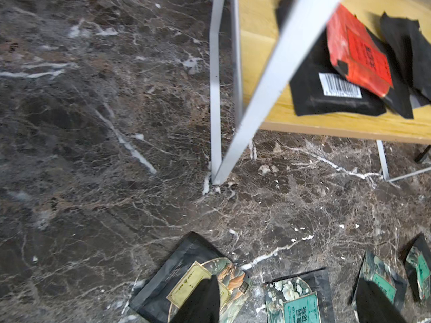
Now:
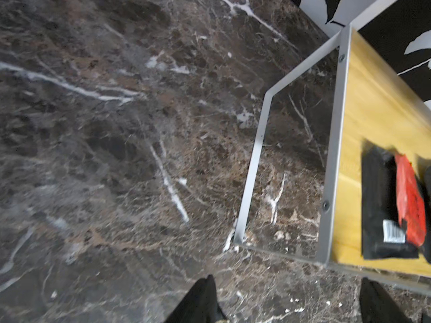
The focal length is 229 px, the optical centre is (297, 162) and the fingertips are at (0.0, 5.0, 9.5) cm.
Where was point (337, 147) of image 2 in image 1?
[233, 3]
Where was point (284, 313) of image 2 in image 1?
[290, 243]
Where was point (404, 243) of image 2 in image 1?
[361, 98]
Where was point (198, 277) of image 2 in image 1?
[182, 222]
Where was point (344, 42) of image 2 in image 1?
out of view
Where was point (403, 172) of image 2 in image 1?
[336, 18]
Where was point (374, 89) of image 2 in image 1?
out of view
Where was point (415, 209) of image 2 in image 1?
[366, 58]
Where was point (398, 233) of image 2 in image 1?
[347, 86]
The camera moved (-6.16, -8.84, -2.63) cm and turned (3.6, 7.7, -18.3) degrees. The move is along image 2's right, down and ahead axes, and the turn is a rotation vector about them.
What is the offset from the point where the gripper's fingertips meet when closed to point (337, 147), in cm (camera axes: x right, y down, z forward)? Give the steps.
Match in image 1: (233, 3)
Lens distortion: small
Corrected for the turn = (233, 3) rotated by (-3.6, -7.7, 18.3) degrees = (254, 2)
Parallax in y = 2 - 147 = -145 px
Pixels from centre = 2 - 162 = -160 px
Depth = (focal length * move down - pixels from centre * move ahead) / parallax = (229 * (-8.84) - (-160) * (-2.63)) / (-145) = (-2024.36 - 420.8) / (-145) = -2445.16 / (-145) = 16.9 cm
Right of the camera = (x - centre x) * depth / focal length = (337 - 297) * 16.9 / 229 = 3.0 cm
Down from the camera = (y - centre y) * depth / focal length = (147 - 162) * 16.9 / 229 = -1.1 cm
Offset = (right, down, depth) - fingertips = (3.0, -1.1, 16.9) - (0.0, 5.0, 9.5) = (3.0, -6.1, 7.4) cm
Would closing now pinch that exact spot? no
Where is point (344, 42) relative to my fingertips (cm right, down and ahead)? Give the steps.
Match in image 1: out of view, so can't triangulate
Estimated depth ~ 21.3 cm
Right of the camera ~ 4.4 cm
Down from the camera ~ -10.4 cm
Offset = (right, down, depth) - fingertips = (4.4, -10.4, 21.3) - (0.0, 5.0, 9.5) = (4.4, -15.4, 11.8) cm
Would closing now pinch that exact spot? no
